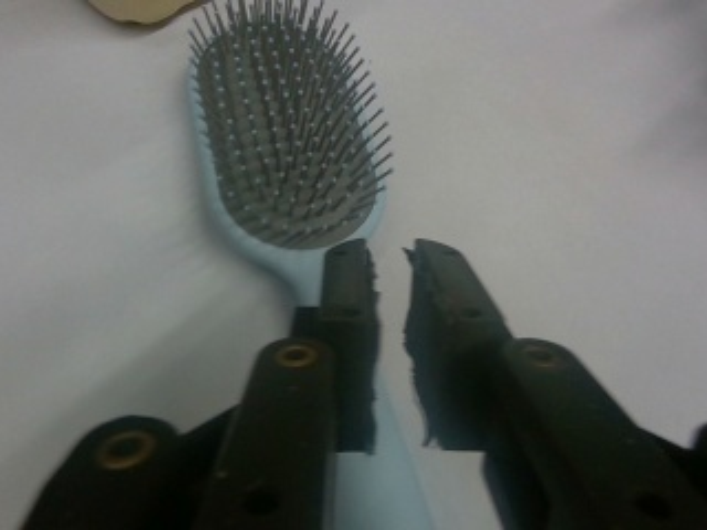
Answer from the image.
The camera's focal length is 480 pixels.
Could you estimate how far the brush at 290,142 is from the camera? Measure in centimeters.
~18 centimeters
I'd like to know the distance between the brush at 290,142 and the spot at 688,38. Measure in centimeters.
~26 centimeters
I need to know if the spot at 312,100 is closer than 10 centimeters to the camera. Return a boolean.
False
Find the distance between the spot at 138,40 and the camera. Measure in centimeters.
~21 centimeters
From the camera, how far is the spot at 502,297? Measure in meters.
~0.21 meters
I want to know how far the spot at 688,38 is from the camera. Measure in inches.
~11 inches
